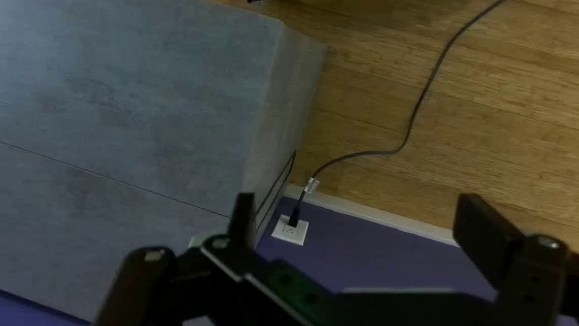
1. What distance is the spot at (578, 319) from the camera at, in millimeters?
117 mm
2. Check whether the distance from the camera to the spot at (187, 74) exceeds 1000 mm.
Nope
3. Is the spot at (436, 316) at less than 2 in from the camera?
Nope
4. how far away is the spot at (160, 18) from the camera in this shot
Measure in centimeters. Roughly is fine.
37 cm
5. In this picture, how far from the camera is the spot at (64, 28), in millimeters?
391 mm
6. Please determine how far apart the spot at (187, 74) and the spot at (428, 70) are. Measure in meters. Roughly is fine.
0.87 m
